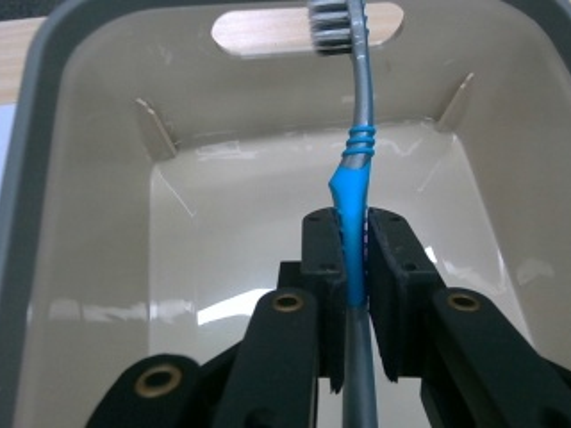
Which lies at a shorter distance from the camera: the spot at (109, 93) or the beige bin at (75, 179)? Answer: beige bin at (75, 179)
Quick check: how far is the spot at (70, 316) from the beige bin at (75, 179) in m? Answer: 0.047
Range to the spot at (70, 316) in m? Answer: 0.127
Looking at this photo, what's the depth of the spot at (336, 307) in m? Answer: 0.075
